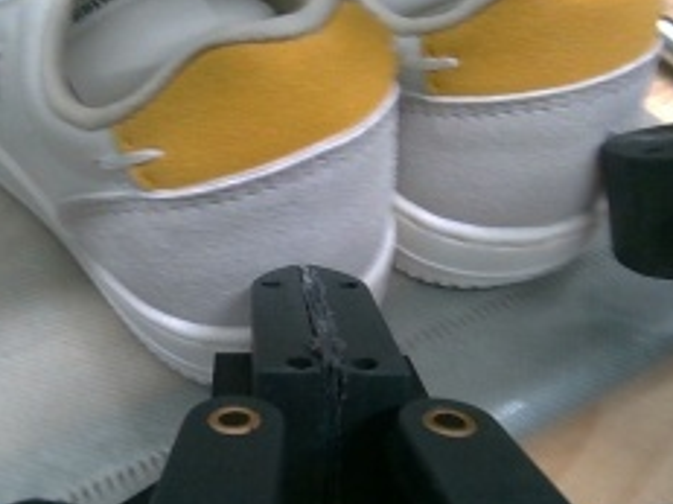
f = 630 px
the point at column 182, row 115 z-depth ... 8 cm
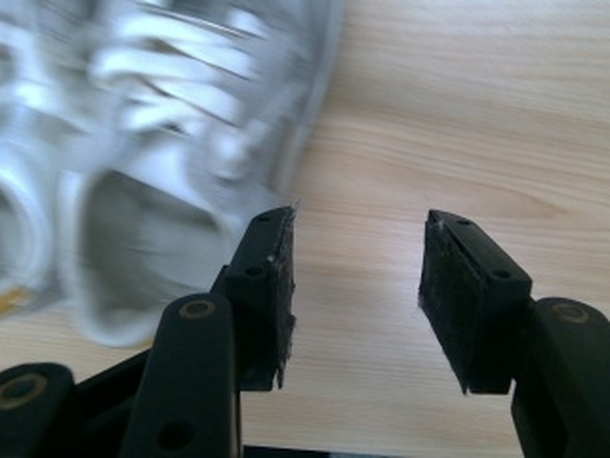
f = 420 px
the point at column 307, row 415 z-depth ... 21 cm
